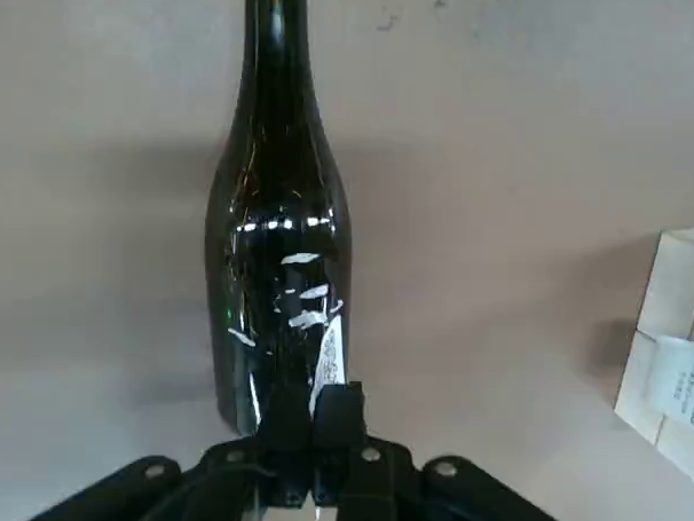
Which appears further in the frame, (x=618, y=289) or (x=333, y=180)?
(x=618, y=289)

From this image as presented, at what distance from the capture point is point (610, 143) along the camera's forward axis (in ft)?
1.116

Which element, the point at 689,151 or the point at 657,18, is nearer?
the point at 657,18

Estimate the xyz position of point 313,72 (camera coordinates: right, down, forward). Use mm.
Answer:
(-21, -114, 270)

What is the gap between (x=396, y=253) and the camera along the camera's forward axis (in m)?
0.329

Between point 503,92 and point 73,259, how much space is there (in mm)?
303

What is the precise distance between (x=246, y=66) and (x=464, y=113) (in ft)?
0.487

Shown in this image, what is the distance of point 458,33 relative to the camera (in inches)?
11.15

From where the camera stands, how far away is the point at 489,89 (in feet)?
0.989

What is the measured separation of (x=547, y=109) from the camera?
31.7 centimetres

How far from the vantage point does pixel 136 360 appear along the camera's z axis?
310 mm

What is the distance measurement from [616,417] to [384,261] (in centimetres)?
33.4

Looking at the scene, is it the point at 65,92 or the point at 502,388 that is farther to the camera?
the point at 502,388

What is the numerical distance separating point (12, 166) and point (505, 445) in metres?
0.461

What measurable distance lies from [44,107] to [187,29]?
90 millimetres

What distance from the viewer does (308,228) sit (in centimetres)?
23.8

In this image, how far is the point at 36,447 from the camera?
0.315 meters

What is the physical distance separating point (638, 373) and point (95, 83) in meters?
0.502

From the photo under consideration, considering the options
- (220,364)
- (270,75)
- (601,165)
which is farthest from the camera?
(601,165)

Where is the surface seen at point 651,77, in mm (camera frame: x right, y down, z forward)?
(225, -136, 328)

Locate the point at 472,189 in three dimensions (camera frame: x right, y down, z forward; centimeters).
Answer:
(9.2, -5.2, 32.5)

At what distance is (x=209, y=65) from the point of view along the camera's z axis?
25.5 cm

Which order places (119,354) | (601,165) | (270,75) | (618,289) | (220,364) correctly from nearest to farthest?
(270,75) < (220,364) < (119,354) < (601,165) < (618,289)
